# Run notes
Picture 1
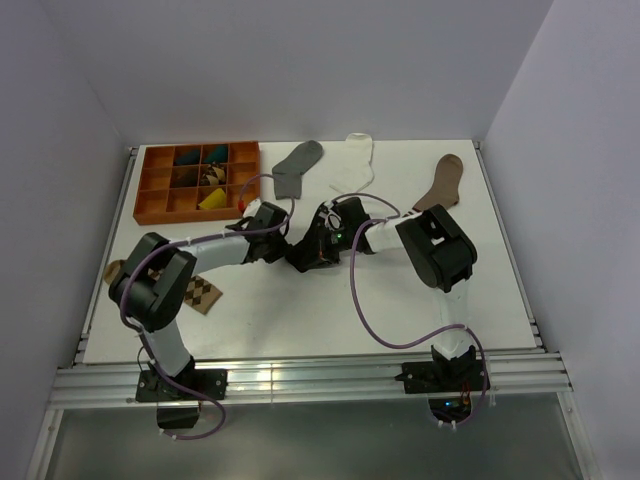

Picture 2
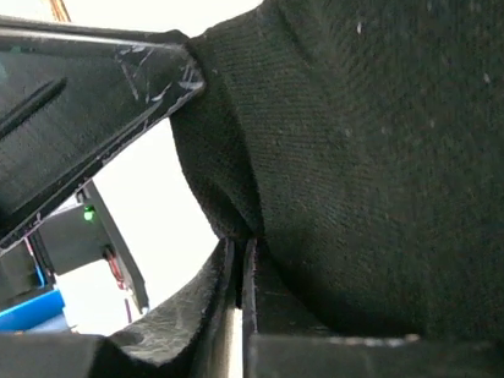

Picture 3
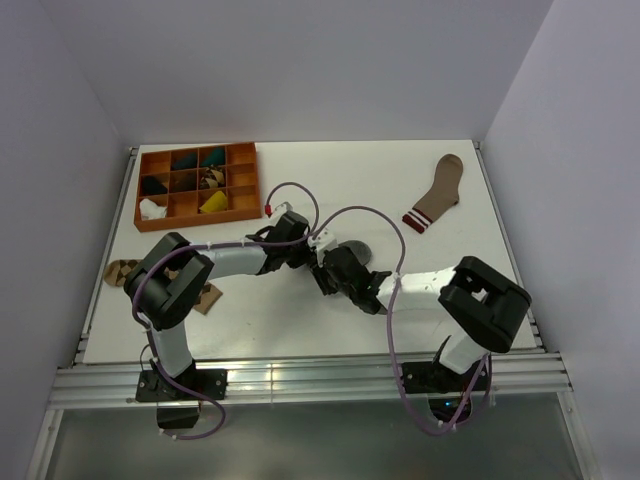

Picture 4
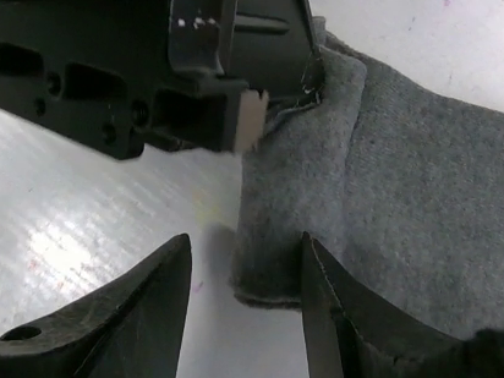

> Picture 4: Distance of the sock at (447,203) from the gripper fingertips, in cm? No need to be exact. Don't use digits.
eight centimetres
